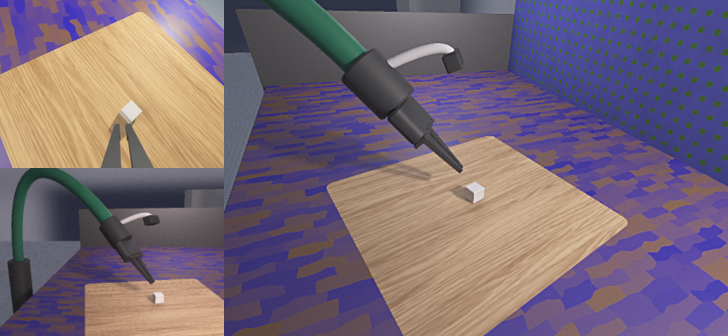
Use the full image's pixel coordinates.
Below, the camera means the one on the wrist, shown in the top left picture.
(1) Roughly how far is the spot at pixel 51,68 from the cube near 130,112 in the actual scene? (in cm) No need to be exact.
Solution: 16 cm
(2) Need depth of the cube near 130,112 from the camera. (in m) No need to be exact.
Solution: 0.18 m
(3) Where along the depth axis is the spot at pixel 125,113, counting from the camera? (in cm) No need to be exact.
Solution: 18 cm
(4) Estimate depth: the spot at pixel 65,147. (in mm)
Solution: 173 mm
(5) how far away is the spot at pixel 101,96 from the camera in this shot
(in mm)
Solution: 208 mm
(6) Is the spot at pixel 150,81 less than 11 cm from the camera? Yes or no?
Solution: No
